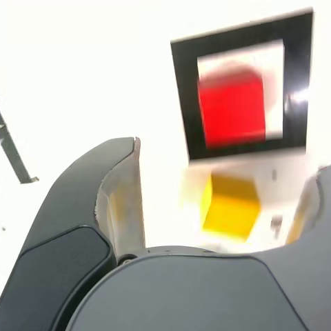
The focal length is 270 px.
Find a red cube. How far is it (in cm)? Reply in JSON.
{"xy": [231, 109], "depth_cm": 18.1}
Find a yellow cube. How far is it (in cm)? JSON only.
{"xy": [230, 207], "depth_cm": 22.4}
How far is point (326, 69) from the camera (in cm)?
19.5
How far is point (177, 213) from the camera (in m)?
0.282
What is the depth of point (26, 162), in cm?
28.6
